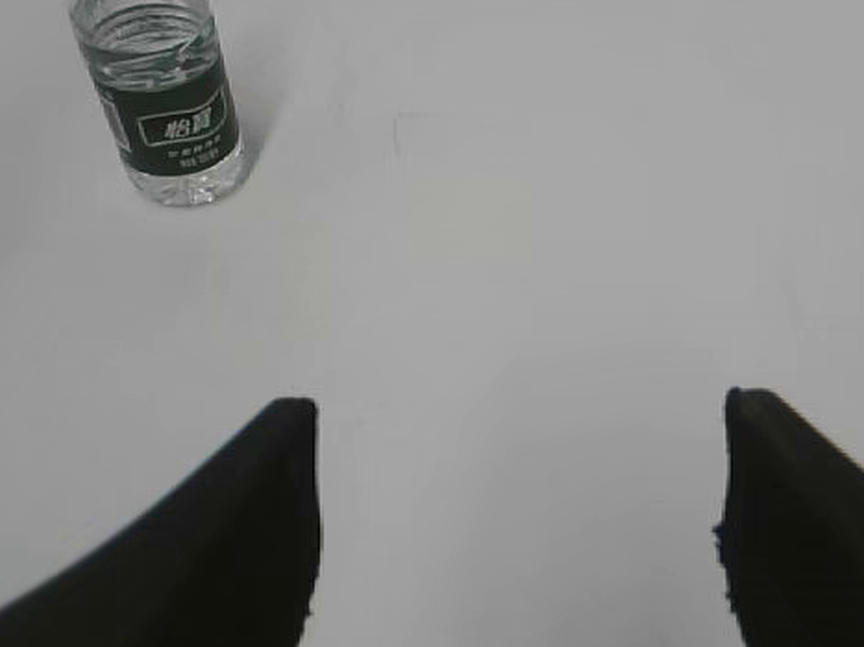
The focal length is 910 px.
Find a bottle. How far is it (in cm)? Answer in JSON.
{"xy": [158, 71], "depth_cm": 39.1}
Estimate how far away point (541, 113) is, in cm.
53.8
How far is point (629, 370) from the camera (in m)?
0.43
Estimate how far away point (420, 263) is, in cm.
45.5
